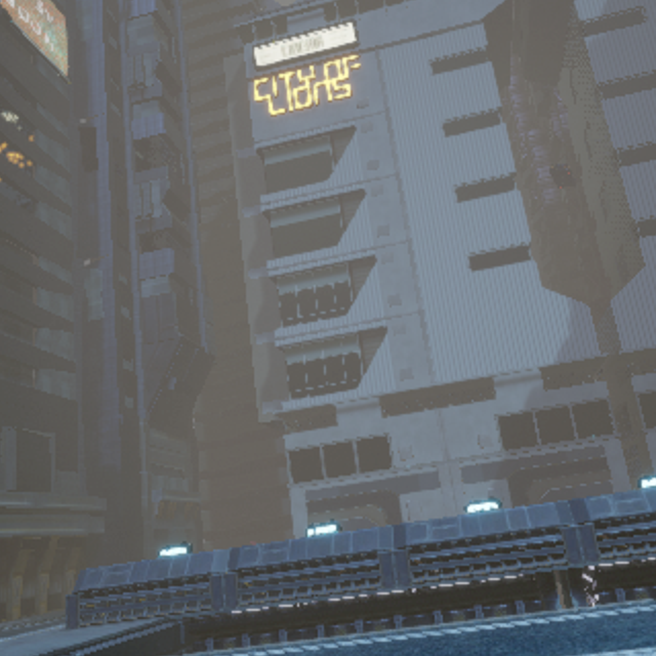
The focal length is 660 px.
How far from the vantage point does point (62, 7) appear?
55394mm

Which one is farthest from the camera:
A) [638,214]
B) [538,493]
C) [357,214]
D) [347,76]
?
[347,76]

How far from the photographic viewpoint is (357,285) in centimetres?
5288

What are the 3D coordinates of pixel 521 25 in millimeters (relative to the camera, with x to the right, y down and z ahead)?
(18810, -28866, 63942)

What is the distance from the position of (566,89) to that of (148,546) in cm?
5437

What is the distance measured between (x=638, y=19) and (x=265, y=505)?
53.5m

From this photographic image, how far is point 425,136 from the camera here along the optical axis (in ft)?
179

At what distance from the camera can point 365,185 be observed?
54706 mm

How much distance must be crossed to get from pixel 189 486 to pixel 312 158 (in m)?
29.2

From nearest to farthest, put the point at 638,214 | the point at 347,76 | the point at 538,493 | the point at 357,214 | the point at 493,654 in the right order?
the point at 493,654, the point at 538,493, the point at 638,214, the point at 357,214, the point at 347,76

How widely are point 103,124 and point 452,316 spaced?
30.8m

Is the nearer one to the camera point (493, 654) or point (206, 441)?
point (493, 654)

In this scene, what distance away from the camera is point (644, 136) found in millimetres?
50162

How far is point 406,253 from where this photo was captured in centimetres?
5211

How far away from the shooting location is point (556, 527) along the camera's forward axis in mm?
20439

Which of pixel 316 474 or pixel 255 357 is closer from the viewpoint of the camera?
pixel 316 474

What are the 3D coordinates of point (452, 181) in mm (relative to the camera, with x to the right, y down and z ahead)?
(10115, -11634, 52990)

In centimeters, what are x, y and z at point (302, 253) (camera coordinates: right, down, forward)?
(-195, -606, 5496)

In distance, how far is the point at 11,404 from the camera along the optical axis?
3926cm

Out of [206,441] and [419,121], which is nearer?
[419,121]

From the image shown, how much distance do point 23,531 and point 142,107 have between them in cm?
3559

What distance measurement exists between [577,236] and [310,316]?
123 feet

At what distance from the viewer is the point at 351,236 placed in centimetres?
5370
